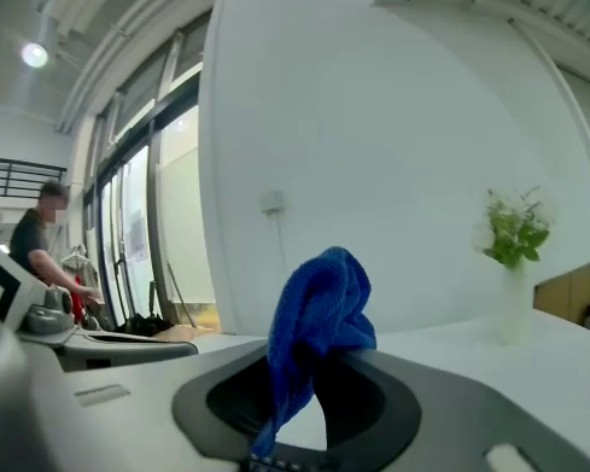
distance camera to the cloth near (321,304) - 7.8 cm
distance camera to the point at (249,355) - 7.4 cm
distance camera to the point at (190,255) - 130.5 cm
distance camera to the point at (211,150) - 83.6 cm
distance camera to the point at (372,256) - 60.7 cm
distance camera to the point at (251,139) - 77.3 cm
